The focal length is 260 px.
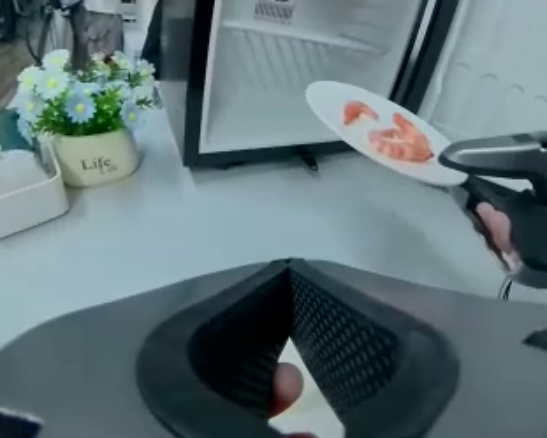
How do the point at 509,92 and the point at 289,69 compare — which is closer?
the point at 509,92

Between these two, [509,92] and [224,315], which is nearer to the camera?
[224,315]

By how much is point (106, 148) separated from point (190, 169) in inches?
5.38

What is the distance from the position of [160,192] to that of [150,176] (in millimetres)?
40

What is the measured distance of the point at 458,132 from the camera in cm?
44.1

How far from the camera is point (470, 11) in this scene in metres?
0.297

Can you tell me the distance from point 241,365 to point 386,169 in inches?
20.81

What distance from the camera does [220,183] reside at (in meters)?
0.415

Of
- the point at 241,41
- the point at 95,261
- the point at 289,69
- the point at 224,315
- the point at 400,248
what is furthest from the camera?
the point at 289,69

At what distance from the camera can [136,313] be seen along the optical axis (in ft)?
0.257

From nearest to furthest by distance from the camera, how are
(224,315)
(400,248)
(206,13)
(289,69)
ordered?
(224,315) → (206,13) → (400,248) → (289,69)

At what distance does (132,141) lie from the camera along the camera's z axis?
0.362m

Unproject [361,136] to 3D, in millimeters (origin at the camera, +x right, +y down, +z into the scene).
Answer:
(66, -59, 183)

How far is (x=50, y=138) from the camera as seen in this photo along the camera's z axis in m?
0.277

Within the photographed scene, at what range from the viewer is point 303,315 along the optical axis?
110mm

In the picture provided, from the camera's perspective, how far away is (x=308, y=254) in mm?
350

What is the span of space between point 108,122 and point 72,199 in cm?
11.9

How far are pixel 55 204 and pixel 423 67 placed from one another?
61.4 cm

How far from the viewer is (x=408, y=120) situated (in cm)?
22.8

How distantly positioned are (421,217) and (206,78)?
412mm

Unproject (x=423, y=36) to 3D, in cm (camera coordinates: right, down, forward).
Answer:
(28.1, -31.7, 36.3)

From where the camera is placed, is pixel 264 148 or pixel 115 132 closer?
pixel 115 132

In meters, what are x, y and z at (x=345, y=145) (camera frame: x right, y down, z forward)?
(0.146, -0.144, 0.508)
